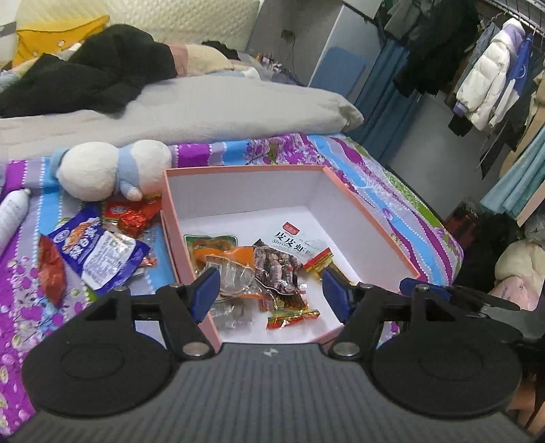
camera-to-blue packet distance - 0.322 metres.
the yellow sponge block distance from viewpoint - Not visible.
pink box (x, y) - (375, 232)
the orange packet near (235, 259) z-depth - 0.376 metres.
